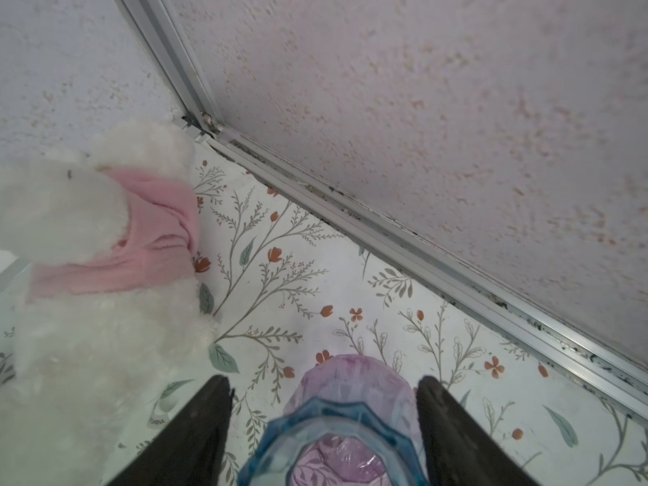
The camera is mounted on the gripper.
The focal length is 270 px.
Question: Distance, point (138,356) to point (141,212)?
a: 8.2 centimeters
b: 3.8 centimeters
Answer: a: 8.2 centimeters

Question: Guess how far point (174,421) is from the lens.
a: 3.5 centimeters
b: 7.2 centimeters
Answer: b: 7.2 centimeters

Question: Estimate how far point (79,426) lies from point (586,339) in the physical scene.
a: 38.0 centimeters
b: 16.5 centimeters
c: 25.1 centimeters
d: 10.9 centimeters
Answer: a: 38.0 centimeters

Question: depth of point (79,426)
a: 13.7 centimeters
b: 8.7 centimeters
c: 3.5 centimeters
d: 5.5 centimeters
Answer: a: 13.7 centimeters

